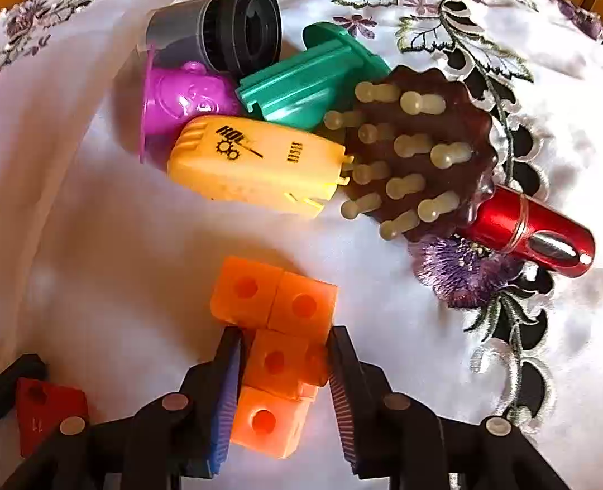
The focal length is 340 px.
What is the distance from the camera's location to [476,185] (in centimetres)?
9.8

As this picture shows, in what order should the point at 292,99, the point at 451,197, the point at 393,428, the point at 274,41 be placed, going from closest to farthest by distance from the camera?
the point at 393,428 < the point at 451,197 < the point at 292,99 < the point at 274,41

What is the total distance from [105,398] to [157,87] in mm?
124

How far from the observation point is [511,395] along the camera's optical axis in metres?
0.11

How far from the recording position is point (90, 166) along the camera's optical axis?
144 mm

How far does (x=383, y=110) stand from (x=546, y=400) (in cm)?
13.2

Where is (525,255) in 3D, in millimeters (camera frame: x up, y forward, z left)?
(-4, 115, -89)

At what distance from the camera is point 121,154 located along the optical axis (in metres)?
0.15

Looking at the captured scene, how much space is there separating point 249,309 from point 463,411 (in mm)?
88

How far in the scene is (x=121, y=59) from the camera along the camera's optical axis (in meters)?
0.17

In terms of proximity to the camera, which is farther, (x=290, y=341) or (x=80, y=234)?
(x=80, y=234)

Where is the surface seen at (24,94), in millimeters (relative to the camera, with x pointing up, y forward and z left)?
(110, 168, 197)

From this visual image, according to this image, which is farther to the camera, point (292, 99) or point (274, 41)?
point (274, 41)

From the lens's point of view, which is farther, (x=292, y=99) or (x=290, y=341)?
(x=292, y=99)

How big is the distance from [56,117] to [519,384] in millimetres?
274

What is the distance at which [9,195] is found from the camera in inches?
5.54

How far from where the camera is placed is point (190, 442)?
0.06 metres

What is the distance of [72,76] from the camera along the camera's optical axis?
0.557 ft

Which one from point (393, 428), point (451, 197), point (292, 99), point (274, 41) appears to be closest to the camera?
point (393, 428)

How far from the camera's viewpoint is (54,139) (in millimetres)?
152

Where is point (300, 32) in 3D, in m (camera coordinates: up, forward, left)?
(0.125, 0.174, -0.001)

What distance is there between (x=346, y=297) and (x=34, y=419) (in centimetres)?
13.2

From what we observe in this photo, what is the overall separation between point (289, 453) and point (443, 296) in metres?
0.08
